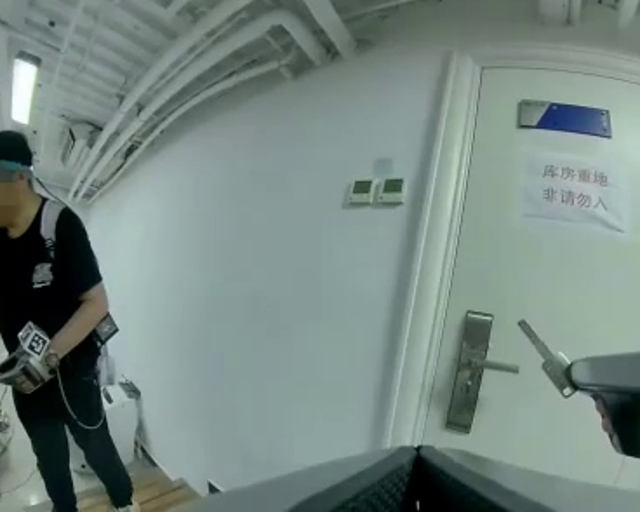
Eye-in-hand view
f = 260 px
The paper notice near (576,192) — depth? 50.3 centimeters
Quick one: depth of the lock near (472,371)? 54.6 centimeters
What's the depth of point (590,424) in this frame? 32.0 centimeters
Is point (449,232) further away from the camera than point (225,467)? no
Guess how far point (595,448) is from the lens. 28.6 centimeters
